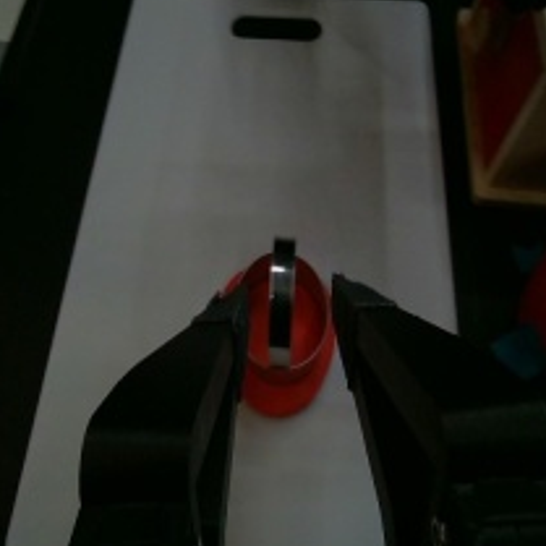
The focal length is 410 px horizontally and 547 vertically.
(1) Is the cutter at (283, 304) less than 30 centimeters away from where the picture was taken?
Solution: yes
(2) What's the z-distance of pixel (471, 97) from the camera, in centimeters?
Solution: about 32.8 centimeters
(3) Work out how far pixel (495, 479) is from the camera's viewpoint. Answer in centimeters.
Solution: about 7.3 centimeters
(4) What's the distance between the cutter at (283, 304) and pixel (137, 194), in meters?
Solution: about 0.167 meters
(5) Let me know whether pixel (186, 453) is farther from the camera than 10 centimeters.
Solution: no
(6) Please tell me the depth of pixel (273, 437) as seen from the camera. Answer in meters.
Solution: about 0.255 meters
